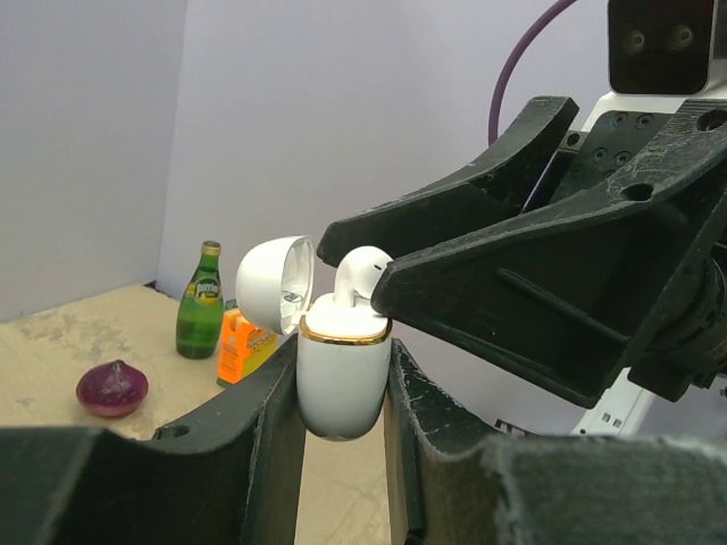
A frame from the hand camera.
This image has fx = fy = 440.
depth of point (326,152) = 741 mm
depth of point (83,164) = 693 mm
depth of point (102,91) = 681 mm
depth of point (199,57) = 786 mm
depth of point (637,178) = 126 mm
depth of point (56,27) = 591 mm
